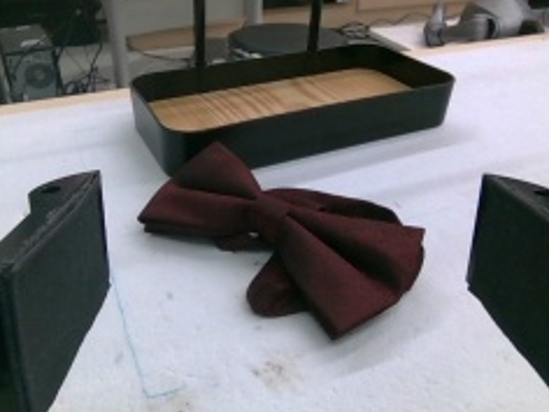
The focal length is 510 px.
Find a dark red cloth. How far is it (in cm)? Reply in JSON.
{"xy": [340, 268], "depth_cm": 19.2}
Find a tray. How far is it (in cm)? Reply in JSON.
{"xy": [271, 94], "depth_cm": 36.7}
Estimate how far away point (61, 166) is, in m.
0.293
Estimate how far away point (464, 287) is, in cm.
20.7
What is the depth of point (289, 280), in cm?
20.4
